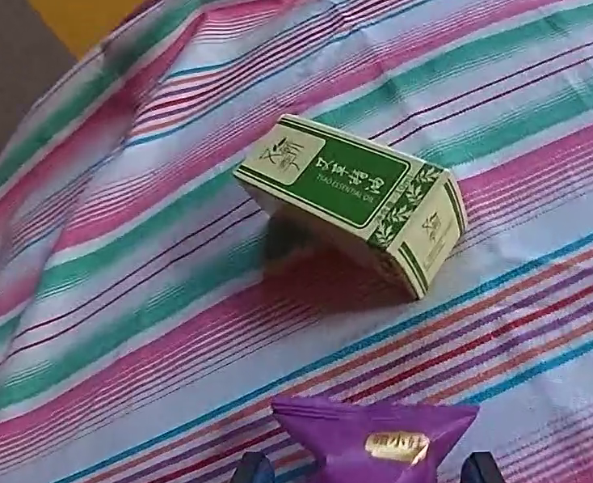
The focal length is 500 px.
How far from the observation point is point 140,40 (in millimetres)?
263

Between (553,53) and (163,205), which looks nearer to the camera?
(553,53)

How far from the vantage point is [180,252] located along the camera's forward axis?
206mm

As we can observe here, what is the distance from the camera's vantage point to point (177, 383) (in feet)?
0.573

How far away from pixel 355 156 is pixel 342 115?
60 mm

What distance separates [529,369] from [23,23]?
35.06 inches

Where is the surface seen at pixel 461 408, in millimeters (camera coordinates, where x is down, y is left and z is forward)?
(41, -41, 113)

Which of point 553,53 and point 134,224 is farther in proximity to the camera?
point 134,224

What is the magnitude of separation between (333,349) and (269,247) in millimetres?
50

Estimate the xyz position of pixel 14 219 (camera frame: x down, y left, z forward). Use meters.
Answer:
(-0.023, 0.193, 0.301)

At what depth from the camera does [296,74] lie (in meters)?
0.232

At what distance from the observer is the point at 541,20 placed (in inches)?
7.34

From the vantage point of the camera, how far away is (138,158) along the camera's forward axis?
0.244 m

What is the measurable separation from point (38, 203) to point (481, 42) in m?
0.267

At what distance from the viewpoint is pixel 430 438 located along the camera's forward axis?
10.5 centimetres

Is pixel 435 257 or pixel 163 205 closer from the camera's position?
pixel 435 257

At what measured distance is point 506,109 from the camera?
17.1 centimetres

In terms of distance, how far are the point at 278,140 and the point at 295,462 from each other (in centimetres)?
10.6

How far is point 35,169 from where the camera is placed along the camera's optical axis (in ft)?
0.999

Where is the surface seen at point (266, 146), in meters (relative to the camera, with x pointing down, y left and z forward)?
(-0.033, 0.011, 0.171)

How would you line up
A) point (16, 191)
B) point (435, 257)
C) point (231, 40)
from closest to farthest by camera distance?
point (435, 257), point (231, 40), point (16, 191)

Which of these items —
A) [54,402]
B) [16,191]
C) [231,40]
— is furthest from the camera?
[16,191]

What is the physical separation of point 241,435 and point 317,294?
5.3 cm
